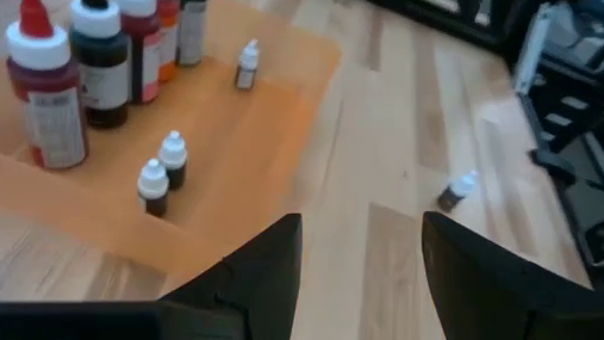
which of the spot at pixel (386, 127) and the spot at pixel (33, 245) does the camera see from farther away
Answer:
the spot at pixel (386, 127)
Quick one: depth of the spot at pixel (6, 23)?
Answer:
36.6 cm
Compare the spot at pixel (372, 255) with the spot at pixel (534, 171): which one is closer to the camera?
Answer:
the spot at pixel (372, 255)
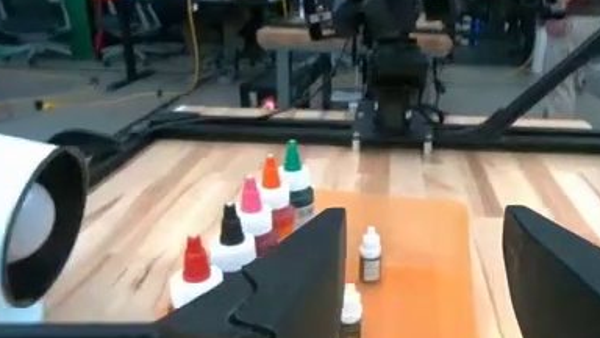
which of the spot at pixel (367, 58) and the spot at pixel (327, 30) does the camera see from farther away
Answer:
the spot at pixel (367, 58)
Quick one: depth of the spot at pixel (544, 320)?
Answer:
7.9 cm
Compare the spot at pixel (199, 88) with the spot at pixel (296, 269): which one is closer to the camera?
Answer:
the spot at pixel (296, 269)
